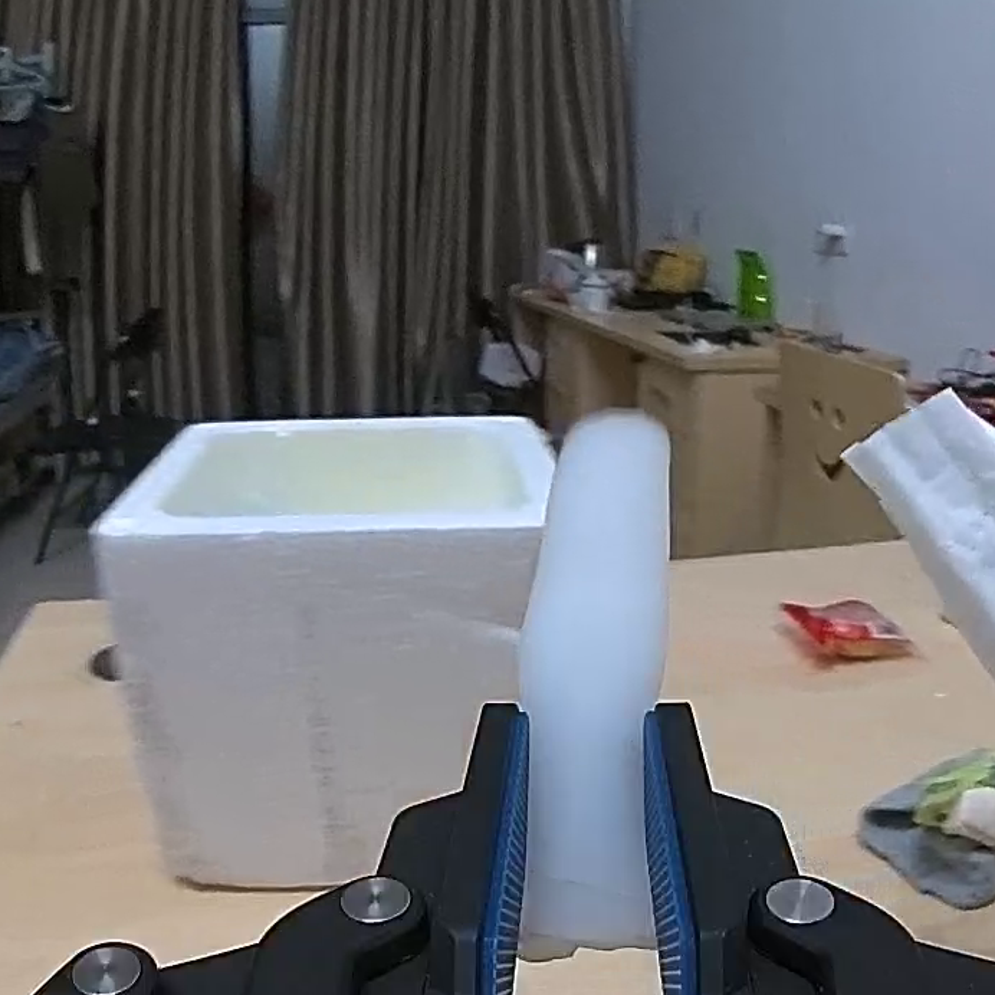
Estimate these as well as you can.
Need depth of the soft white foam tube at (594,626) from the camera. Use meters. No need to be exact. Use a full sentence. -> The range from the camera to the soft white foam tube at (594,626) is 0.13m.
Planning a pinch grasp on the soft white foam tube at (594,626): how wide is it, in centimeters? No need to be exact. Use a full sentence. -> Width-wise, the soft white foam tube at (594,626) comes in at 2cm.
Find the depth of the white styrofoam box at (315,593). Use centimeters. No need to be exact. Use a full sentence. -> The distance between the lens and the white styrofoam box at (315,593) is 29cm.
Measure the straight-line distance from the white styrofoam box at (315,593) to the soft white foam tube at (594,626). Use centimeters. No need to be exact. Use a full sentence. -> The direct distance between the white styrofoam box at (315,593) and the soft white foam tube at (594,626) works out to 18cm.
